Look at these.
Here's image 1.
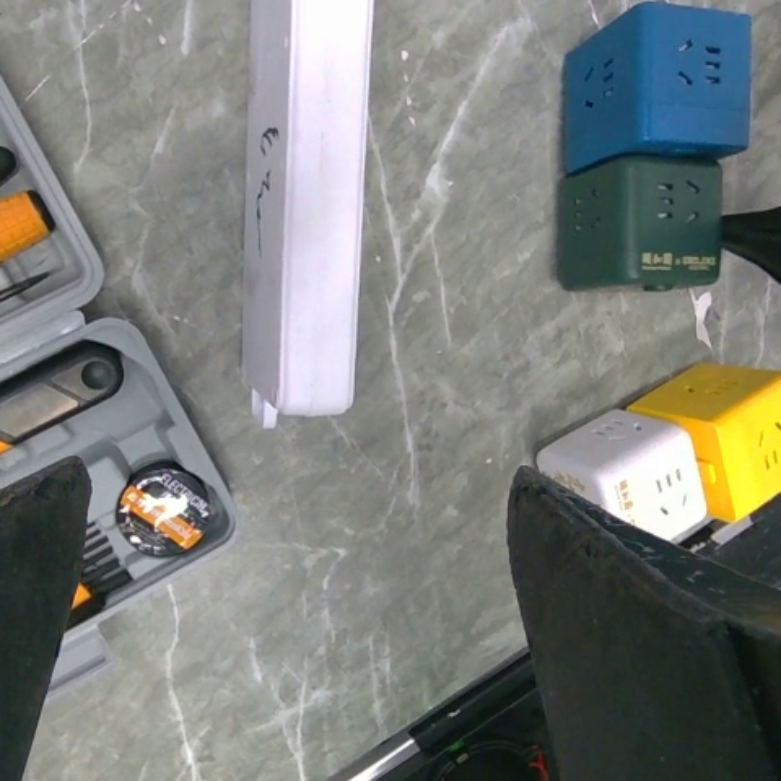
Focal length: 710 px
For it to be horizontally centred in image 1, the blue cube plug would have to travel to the left.
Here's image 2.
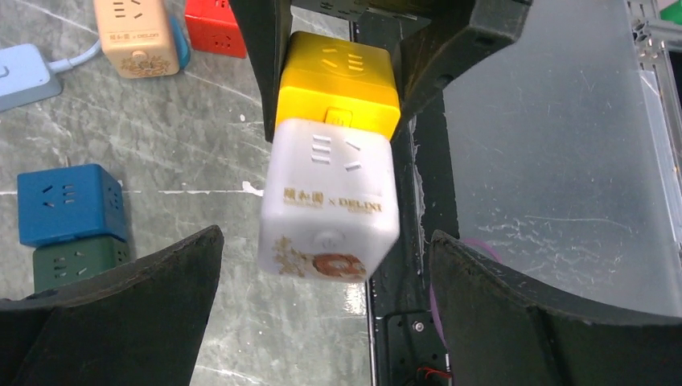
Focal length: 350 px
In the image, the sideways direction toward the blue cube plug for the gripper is left.
